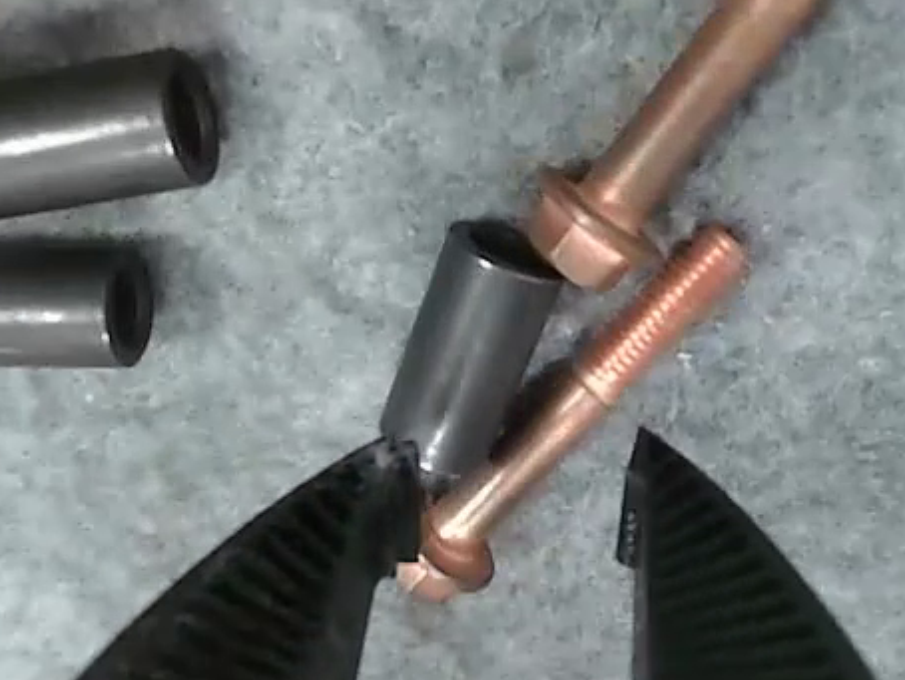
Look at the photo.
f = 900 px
Can you estimate how long the sleeve is (inches)?
Answer:
1.6 inches
the depth at the sleeve (inches)?
Answer:
4.9 inches
the sleeve how wide
I need it in inches.
Answer:
0.7 inches
